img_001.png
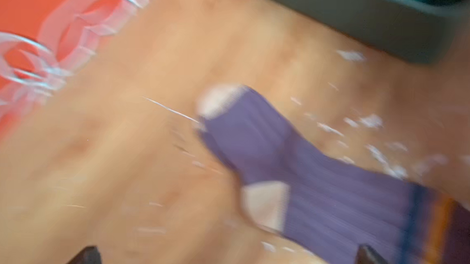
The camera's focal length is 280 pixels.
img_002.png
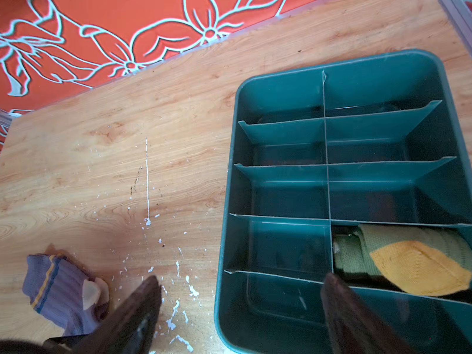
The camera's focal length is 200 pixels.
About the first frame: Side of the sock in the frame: right.
